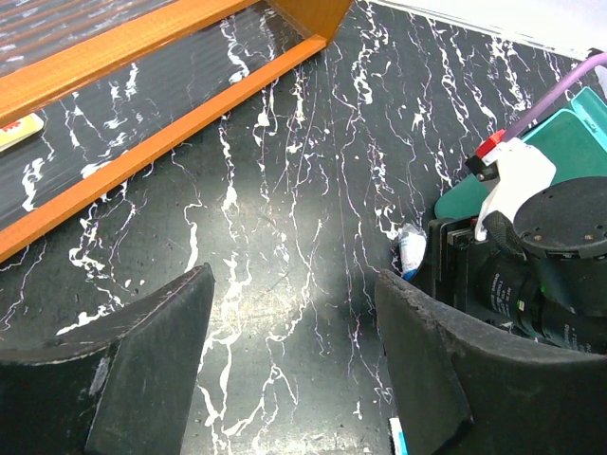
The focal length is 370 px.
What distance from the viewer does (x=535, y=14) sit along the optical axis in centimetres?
66.3

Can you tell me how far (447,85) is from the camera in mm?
560

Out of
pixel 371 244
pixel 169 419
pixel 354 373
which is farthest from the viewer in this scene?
pixel 371 244

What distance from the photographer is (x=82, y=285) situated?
31.4 cm

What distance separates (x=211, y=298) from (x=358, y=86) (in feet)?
1.410

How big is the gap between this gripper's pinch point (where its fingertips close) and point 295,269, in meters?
0.232

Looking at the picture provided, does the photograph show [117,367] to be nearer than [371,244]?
Yes

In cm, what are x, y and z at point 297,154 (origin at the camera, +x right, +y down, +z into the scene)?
(0.1, -8.8, 43.0)

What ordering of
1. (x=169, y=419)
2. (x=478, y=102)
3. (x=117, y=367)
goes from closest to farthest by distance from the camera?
(x=117, y=367) → (x=169, y=419) → (x=478, y=102)

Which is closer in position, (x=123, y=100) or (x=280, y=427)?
(x=280, y=427)

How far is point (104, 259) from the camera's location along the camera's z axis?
0.326 metres

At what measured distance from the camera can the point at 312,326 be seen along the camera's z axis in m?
0.366

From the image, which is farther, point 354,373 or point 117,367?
point 354,373

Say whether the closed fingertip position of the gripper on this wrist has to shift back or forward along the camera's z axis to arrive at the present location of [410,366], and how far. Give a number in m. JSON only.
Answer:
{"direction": "back", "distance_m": 0.046}

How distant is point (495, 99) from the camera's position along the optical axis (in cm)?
58.9

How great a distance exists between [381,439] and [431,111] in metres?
0.424

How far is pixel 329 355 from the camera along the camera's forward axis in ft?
1.186

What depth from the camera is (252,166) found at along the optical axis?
40.5 cm

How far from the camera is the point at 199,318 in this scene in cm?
13.1

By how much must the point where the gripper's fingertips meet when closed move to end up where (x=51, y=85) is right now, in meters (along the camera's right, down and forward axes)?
(-0.131, -0.097, 0.050)

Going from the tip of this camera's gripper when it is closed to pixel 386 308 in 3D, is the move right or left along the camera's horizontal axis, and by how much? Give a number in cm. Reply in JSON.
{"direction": "right", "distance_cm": 3.3}

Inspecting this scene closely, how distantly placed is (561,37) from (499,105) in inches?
11.41

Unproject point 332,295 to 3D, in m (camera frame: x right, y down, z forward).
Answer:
(0.037, 0.067, 0.384)

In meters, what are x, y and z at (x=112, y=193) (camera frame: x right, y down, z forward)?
(-0.173, -0.034, 0.348)

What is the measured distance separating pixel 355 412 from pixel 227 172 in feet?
0.890

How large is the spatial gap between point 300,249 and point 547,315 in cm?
22.3

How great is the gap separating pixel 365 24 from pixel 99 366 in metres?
0.601
